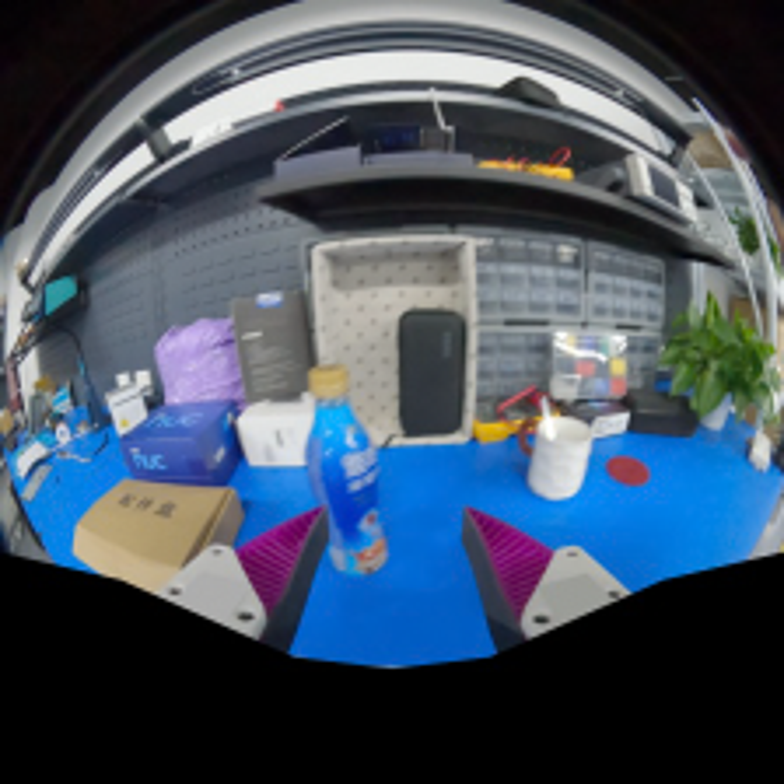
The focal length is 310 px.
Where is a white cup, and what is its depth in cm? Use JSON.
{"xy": [561, 456], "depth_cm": 33.1}
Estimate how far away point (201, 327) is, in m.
0.515
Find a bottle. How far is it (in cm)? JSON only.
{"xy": [344, 481], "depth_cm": 22.6}
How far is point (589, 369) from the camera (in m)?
0.515
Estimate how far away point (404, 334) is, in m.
0.467
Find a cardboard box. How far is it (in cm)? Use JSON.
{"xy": [155, 526], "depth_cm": 23.3}
